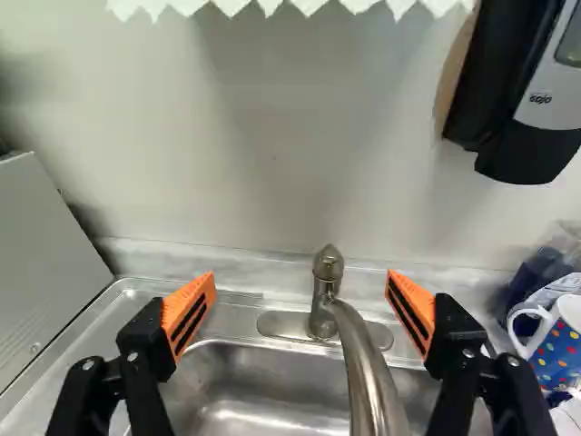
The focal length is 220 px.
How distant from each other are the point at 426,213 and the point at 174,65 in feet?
1.486

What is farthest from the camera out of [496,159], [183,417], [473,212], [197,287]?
[183,417]

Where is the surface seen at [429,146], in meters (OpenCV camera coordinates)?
(0.193, -0.119, 0.317)

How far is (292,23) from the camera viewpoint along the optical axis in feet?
0.851

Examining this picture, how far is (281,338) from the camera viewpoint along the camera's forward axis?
411mm

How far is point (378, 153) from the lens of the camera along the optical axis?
0.332m

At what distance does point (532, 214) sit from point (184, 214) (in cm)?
63.0

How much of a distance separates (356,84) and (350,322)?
0.975 feet

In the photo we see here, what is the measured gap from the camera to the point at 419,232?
0.399 meters

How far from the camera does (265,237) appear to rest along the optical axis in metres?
0.453

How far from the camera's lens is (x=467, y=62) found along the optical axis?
0.829 feet

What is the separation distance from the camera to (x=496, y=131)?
22.3 centimetres

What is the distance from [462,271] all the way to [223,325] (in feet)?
1.601

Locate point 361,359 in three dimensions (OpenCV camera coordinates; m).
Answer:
(0.055, 0.115, 0.189)

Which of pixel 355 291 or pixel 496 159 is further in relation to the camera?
pixel 355 291

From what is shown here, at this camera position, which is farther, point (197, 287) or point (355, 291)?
point (355, 291)

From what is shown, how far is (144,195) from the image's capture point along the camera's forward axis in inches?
17.04

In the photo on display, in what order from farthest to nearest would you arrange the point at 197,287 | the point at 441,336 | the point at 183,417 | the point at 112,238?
the point at 112,238
the point at 183,417
the point at 197,287
the point at 441,336

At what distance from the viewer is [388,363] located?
1.239ft

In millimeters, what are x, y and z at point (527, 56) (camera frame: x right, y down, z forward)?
(206, -154, 184)

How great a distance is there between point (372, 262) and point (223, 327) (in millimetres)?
328

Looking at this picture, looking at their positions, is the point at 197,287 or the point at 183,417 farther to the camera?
the point at 183,417

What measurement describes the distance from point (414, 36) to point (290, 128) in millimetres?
186
